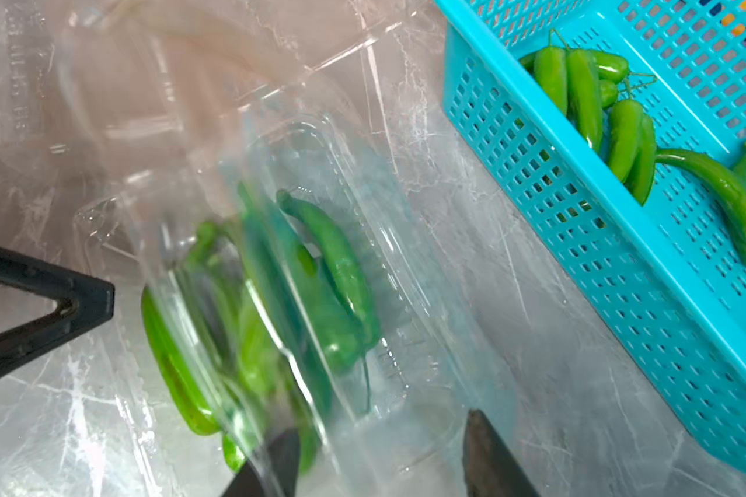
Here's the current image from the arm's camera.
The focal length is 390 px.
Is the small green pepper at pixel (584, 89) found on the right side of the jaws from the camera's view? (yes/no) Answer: yes
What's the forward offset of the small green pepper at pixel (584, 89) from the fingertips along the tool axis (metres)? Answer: Only counting the approach direction, the small green pepper at pixel (584, 89) is forward of the fingertip plane by 0.224 m.
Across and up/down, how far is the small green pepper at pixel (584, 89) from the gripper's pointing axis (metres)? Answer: In the gripper's own frame, pointing the fingers straight at the small green pepper at pixel (584, 89) calls for a shift of 0.143 m to the right and 0.035 m up.
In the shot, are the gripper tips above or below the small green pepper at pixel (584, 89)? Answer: The gripper tips appear below the small green pepper at pixel (584, 89) in the shot.
